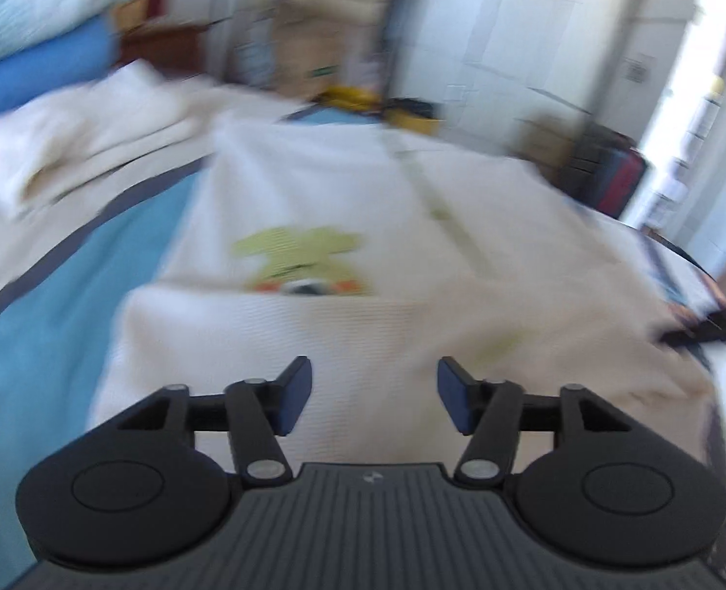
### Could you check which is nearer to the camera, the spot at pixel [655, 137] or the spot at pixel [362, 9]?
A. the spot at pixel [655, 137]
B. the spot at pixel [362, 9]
A

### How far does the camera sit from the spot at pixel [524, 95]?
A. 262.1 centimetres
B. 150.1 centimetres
B

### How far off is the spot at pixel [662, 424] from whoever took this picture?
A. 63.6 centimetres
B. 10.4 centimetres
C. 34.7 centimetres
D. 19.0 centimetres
D

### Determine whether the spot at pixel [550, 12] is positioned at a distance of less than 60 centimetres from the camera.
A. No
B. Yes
A

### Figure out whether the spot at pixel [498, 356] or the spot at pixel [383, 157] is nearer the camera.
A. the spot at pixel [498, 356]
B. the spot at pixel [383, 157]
A

